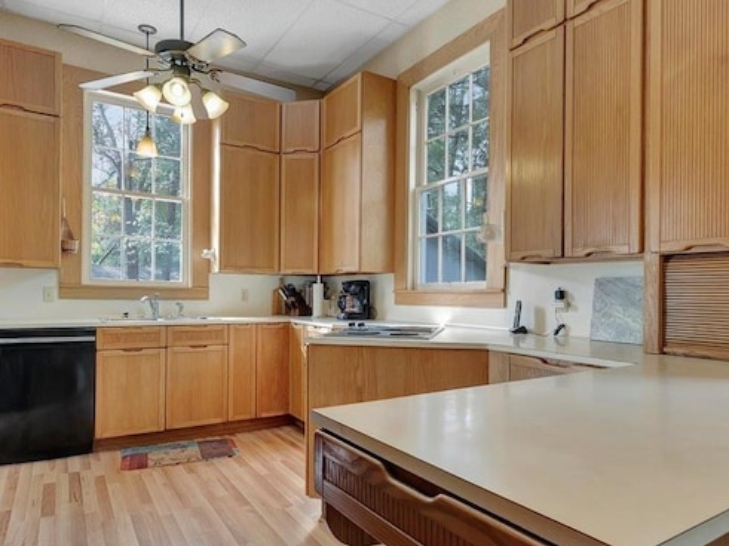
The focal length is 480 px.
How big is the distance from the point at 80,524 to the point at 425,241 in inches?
112

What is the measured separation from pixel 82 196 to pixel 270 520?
9.62 ft

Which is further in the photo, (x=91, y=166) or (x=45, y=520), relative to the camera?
(x=91, y=166)

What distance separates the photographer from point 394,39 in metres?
4.06

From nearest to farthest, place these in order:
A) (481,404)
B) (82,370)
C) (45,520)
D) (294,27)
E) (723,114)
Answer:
(481,404)
(723,114)
(45,520)
(82,370)
(294,27)

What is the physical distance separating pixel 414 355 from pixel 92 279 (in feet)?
9.17

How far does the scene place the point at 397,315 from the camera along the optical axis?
13.1ft

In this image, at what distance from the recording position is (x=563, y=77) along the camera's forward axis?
7.88 feet

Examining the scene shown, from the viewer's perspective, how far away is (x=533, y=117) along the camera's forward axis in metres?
2.56

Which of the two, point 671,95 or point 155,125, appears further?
point 155,125

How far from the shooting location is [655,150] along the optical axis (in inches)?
79.1

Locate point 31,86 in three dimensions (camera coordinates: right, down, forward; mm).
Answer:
(-2296, -1283, 3316)

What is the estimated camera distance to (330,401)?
104 inches

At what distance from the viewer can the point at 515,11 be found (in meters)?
2.68

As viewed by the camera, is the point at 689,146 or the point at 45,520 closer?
the point at 689,146

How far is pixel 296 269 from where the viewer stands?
4.35 m

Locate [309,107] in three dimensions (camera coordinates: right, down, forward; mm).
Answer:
(-499, -1495, 4390)

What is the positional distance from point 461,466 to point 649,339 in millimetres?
1757

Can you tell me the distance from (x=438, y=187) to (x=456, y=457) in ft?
10.3

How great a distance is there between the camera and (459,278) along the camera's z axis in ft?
11.5

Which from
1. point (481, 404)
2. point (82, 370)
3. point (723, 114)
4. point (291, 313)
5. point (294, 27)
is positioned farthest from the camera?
point (291, 313)

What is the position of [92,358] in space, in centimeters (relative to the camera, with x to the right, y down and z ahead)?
(-187, 59, 327)

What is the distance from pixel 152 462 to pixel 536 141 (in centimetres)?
305
